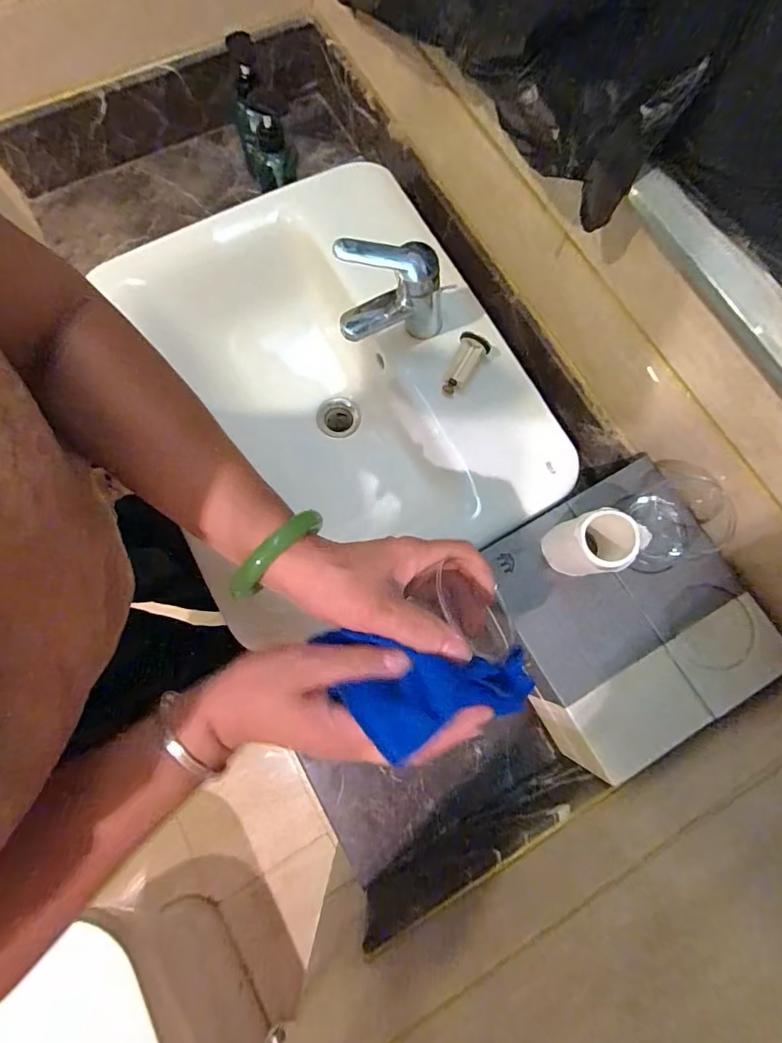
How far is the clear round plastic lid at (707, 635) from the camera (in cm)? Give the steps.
Edge pixels: (669, 629), (758, 630)
Physical size ≈ 8.8 cm
Apparent size = sqrt((758 - 669)^2 + (630 - 629)^2) = 89 px
Focal length ≈ 480 px
Depth = focal length * physical size / apparent size = 480 * 8.8 / 89 = 47.5 cm
